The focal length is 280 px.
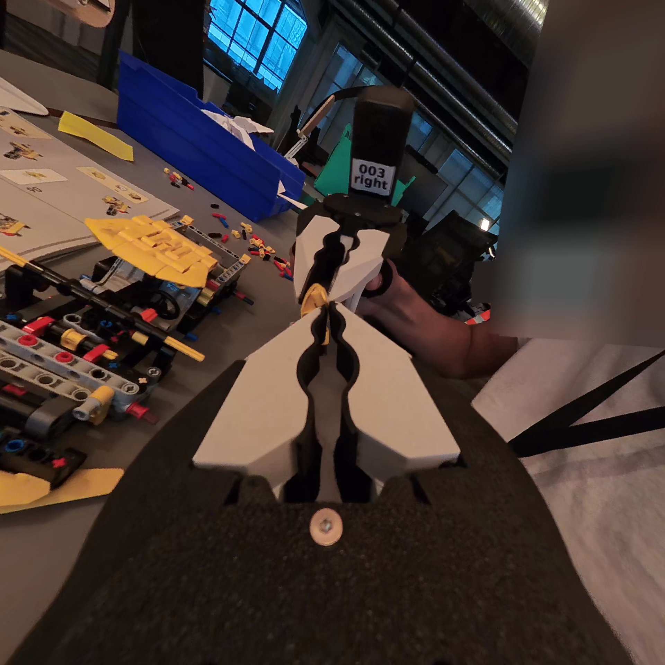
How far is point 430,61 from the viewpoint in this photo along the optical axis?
14.631ft

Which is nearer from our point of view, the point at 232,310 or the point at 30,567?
the point at 30,567

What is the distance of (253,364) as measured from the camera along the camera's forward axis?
93 mm

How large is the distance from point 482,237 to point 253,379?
1360 millimetres

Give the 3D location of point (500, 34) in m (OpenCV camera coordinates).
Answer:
(1.619, -2.865, 2.685)

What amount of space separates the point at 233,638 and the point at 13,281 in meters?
0.202

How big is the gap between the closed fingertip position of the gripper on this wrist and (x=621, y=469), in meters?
0.254

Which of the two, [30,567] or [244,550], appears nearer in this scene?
[244,550]

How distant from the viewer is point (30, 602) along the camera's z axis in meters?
0.098

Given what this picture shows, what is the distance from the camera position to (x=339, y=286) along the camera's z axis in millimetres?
178

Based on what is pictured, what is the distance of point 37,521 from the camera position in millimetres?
112

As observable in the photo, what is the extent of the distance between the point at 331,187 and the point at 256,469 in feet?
4.918

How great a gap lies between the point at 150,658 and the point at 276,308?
1.020 feet

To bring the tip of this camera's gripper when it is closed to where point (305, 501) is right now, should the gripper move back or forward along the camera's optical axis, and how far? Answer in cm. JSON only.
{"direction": "forward", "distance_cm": 2.9}

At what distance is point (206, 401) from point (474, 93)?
242.55 inches

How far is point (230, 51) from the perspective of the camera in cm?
488.1

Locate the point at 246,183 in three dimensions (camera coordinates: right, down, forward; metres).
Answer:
(-0.147, -0.254, 0.477)

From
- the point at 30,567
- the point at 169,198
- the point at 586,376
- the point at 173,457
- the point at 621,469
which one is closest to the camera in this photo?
the point at 173,457

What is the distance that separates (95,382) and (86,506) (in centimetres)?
5.4

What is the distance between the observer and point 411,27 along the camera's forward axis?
412.3 cm

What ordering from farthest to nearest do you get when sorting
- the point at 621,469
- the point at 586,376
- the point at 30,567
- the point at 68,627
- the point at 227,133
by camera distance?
the point at 227,133 > the point at 586,376 > the point at 621,469 > the point at 30,567 > the point at 68,627

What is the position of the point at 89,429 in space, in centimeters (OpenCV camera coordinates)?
(-12.5, 5.0, 14.3)

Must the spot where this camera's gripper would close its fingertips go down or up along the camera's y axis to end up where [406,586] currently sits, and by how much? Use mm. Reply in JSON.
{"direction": "down", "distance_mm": 54}

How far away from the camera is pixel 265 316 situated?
1.024 feet

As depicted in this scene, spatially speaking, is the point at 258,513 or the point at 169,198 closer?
the point at 258,513

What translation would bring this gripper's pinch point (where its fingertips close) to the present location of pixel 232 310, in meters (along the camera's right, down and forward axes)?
(-0.102, -0.008, 0.132)

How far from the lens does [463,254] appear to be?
3.956ft
